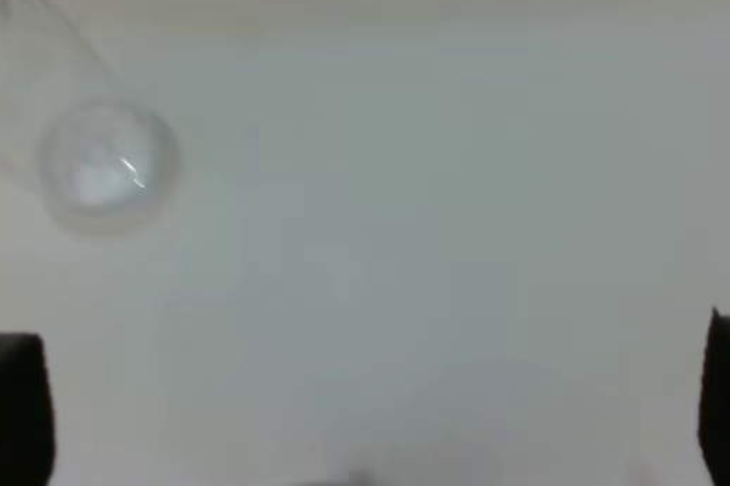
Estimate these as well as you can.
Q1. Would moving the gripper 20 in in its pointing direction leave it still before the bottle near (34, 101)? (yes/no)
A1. No

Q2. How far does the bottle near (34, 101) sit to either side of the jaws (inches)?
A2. 5.9 in left or so.

